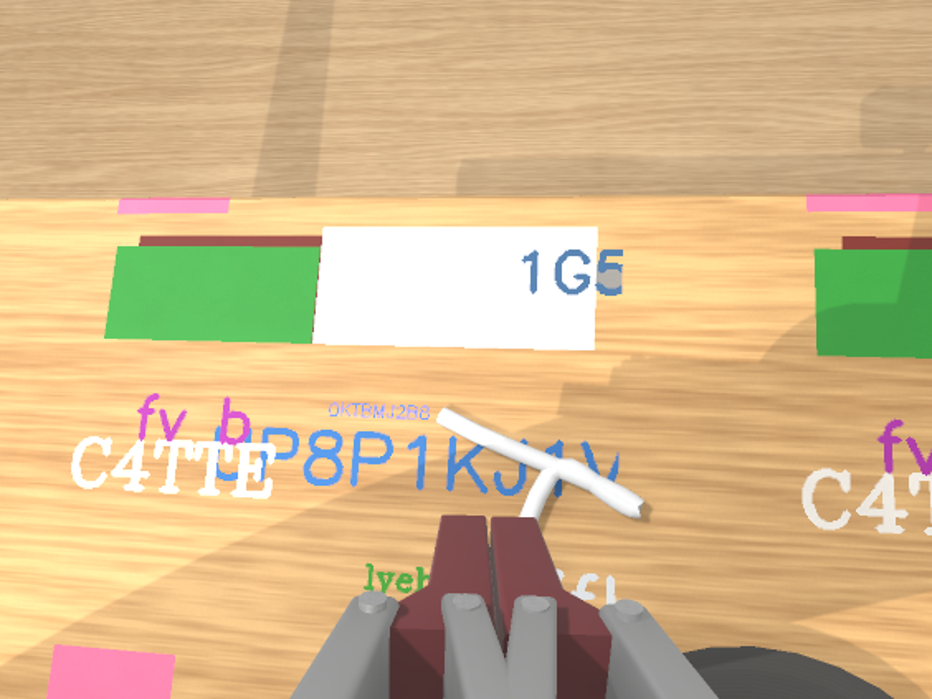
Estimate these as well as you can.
| gripper advance needed to reach point [435, 392] | 0.133 metres |
| point [118, 552] lateral displacement relative to the gripper | 0.135 metres left |
| point [118, 552] forward distance from tips along the gripper's axis | 0.117 metres |
| sideways offset of point [435, 392] from fingertips | 0.014 metres left |
